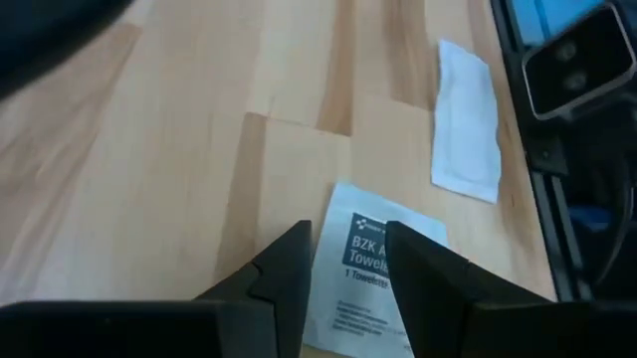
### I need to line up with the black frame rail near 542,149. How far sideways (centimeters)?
Right by 9.3 centimetres

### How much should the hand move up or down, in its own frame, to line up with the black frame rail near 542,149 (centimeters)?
Up by 1.9 centimetres

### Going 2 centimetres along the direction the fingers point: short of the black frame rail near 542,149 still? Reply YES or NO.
YES

